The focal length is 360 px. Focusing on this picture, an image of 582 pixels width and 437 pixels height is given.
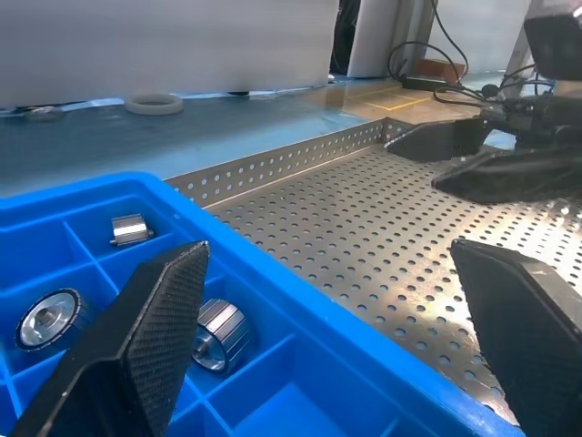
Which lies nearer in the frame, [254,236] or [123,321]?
[123,321]

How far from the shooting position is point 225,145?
50.9cm

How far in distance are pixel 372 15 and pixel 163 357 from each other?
1.094 metres

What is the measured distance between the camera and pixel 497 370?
0.264ft

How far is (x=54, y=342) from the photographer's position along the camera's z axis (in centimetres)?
17.0

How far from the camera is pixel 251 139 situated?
537 millimetres

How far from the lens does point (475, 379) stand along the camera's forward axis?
20.1cm

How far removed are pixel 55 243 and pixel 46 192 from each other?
0.032 metres

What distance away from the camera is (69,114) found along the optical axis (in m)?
0.568

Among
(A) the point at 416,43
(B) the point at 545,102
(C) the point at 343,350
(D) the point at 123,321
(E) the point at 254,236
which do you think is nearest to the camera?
(D) the point at 123,321

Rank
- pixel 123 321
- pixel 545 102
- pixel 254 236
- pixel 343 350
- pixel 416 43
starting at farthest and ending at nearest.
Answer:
pixel 416 43 > pixel 254 236 > pixel 545 102 > pixel 343 350 > pixel 123 321

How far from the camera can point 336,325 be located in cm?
15.9

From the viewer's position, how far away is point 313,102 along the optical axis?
0.774 metres

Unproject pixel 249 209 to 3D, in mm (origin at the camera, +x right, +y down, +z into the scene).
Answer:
(-39, -9, 352)

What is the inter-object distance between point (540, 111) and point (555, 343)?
19.8 centimetres

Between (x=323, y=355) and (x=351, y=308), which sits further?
(x=351, y=308)

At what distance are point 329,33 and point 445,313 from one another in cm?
78.7

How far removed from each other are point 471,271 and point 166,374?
0.080m

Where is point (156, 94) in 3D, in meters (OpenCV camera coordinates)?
(-0.238, -0.224, 0.638)

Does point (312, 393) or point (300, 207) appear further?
point (300, 207)

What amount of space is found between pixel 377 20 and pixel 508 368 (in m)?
1.096

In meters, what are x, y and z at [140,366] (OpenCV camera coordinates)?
(-0.027, 0.026, 0.063)

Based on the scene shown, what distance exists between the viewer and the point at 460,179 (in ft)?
0.629
